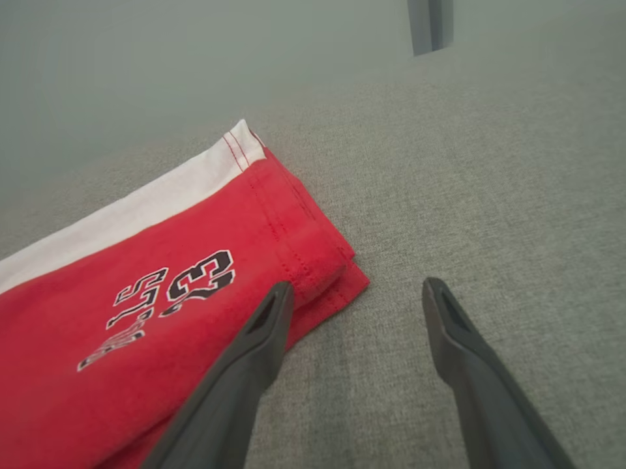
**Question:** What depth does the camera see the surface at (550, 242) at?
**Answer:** 0.115 metres

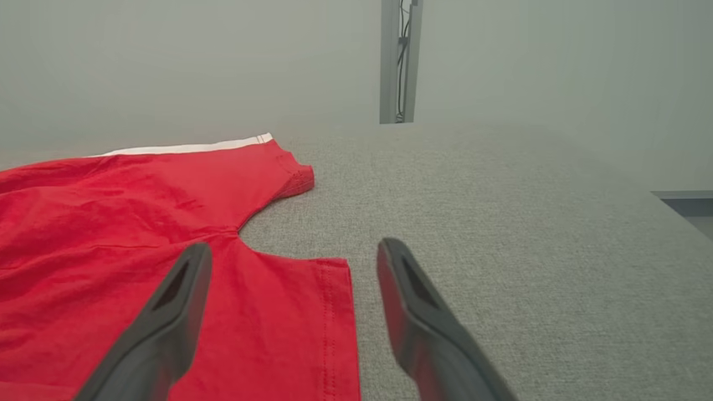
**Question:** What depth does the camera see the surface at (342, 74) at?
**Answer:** 0.804 metres

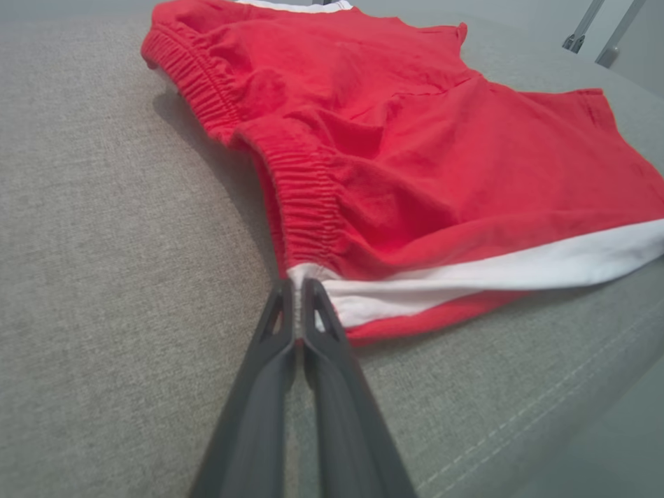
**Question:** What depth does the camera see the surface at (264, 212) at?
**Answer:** 0.157 metres

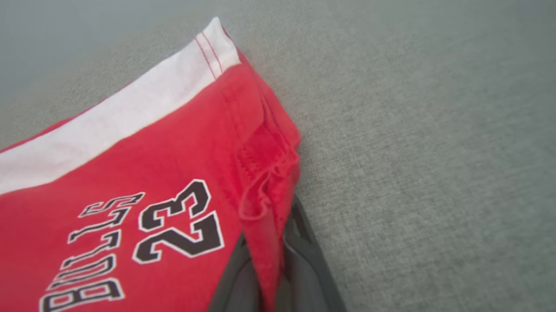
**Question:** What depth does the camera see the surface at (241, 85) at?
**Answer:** 0.132 metres

